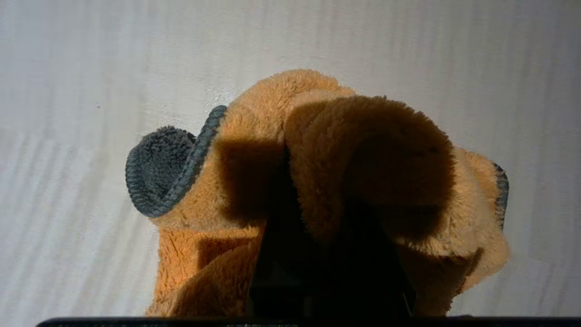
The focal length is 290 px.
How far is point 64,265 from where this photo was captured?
0.459 feet

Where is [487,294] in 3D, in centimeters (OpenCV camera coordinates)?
(9.7, 6.5, 14.4)

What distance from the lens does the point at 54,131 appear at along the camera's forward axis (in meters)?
0.140

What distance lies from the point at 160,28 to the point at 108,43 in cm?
2.6

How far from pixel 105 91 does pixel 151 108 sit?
0.024 meters

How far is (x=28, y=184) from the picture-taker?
140 millimetres

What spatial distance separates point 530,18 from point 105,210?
8.99 inches

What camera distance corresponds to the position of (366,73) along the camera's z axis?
14.2 centimetres

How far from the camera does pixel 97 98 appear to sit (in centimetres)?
14.0

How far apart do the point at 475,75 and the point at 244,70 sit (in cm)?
11.3

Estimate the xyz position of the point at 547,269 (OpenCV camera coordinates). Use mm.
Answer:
(127, 52, 144)

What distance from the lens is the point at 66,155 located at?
0.140 meters

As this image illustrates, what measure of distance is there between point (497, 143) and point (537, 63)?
1.74 inches

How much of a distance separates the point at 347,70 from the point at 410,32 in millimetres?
36

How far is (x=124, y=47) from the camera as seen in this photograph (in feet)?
0.462

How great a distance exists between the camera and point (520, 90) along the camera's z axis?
0.144 metres

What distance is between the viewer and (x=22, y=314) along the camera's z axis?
140 millimetres

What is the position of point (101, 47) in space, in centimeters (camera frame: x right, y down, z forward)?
(-9.2, -5.7, 14.1)
